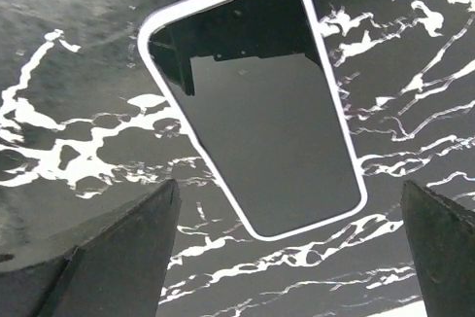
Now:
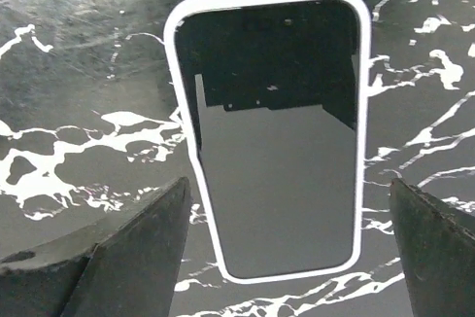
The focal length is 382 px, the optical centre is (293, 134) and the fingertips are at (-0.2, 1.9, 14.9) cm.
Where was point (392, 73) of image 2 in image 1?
[378, 28]
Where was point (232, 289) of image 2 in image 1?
[261, 243]
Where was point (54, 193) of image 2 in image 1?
[99, 174]
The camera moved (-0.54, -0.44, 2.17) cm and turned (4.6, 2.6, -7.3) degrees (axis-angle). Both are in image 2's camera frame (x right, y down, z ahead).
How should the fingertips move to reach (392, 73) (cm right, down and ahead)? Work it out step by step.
Same point in image 1: (378, 28)
Lens distortion: small
Without the rotation = (378, 28) rotated by (-4.6, -2.6, 7.3) degrees = (369, 71)
Shift in x = 369 − 392 = -23 px
Pixels from centre = 369 − 293 = 76 px
Depth = (focal length × move right − pixels from centre × move ahead) ÷ shift = (382 × (-0.54) − 76 × 2.17) ÷ (-23) = (-206.28 − 164.92) ÷ (-23) = -371.2 ÷ (-23) = 16.1 cm
Right of the camera = (x − centre x) × depth ÷ focal length = (392 − 293) × 16.1 ÷ 382 = 4.2 cm
Down from the camera = (y − centre y) × depth ÷ focal length = (73 − 134) × 16.1 ÷ 382 = -2.6 cm
Offset = (right, down, depth) − fingertips = (4.2, -2.6, 16.1) − (-0.2, 1.9, 14.9) = (4.4, -4.5, 1.2) cm
Would the fingertips close on that exact spot? no
